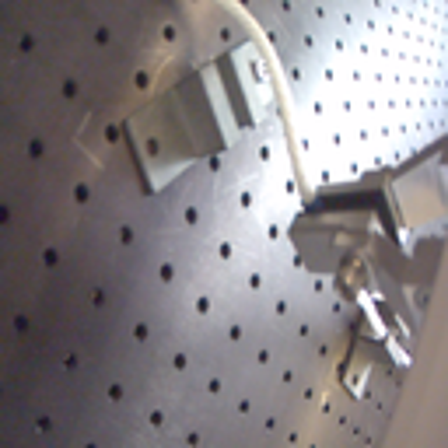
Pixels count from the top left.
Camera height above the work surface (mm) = 155
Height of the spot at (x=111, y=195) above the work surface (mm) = 0
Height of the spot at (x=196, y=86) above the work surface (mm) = 22
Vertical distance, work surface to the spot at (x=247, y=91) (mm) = 28
